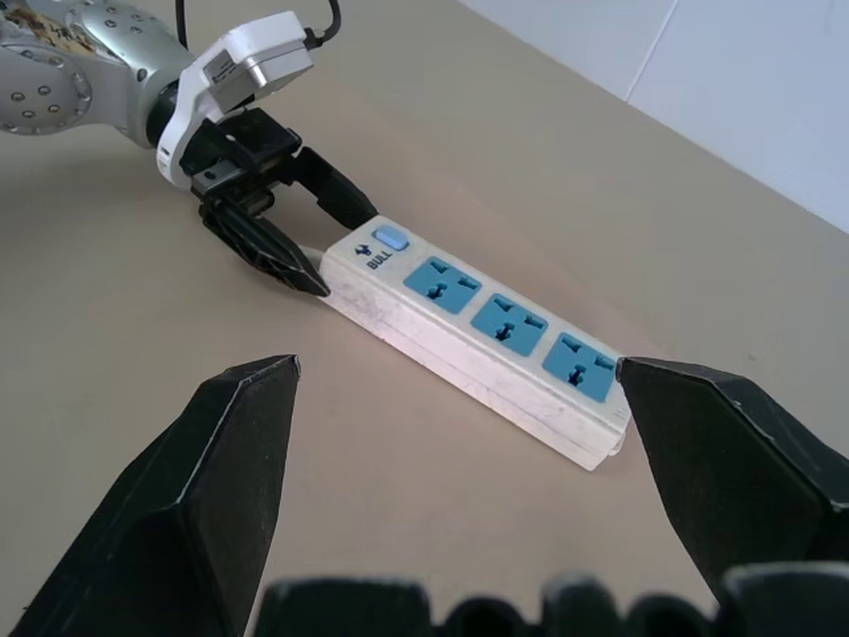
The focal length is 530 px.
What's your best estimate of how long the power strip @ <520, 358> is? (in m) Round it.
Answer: It's about 0.18 m long.
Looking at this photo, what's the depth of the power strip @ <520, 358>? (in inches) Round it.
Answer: Around 10 in.
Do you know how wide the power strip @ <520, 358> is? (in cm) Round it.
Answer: It's about 6 cm across.
